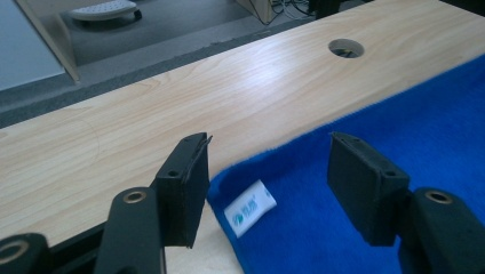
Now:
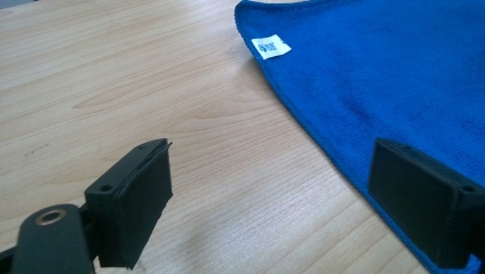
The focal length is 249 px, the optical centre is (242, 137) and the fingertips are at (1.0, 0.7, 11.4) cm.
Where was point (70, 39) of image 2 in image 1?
[56, 172]
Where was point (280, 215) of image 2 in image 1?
out of view
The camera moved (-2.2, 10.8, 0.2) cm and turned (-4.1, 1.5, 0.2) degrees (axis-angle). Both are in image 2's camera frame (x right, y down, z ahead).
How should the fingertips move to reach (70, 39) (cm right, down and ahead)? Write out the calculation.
Match in image 1: (56, 172)
Lens distortion: small
With the camera's turn undone = (56, 172) rotated by (4.1, -1.5, -0.2) degrees = (47, 155)
Shift in y = 155 - 39 = 116 px
Pixels from centre = 155 - 137 = 18 px
Depth = (focal length * move down - pixels from centre * move ahead) / shift = (249 * 10.8 - 18 * 0.2) / 116 = (2689.2 - 3.6) / 116 = 2685.6 / 116 = 23.2 cm
Right of the camera: about -16.3 cm
Down from the camera: about -9.2 cm
Offset = (right, down, depth) - fingertips = (-16.3, -9.2, 23.2) - (1.0, 0.7, 11.4) = (-17.3, -9.9, 11.8) cm
Between the fingers? no
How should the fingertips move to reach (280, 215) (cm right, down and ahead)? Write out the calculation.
Match in image 1: out of view, so can't triangulate
Depth by eye: about 13.5 cm
Right of the camera = (x - centre x) * depth / focal length = (280 - 242) * 13.5 / 249 = 2.1 cm
Down from the camera = (y - centre y) * depth / focal length = (215 - 137) * 13.5 / 249 = 4.2 cm
Offset = (right, down, depth) - fingertips = (2.1, 4.2, 13.5) - (1.0, 0.7, 11.4) = (1.1, 3.5, 2.1) cm
Between the fingers? no
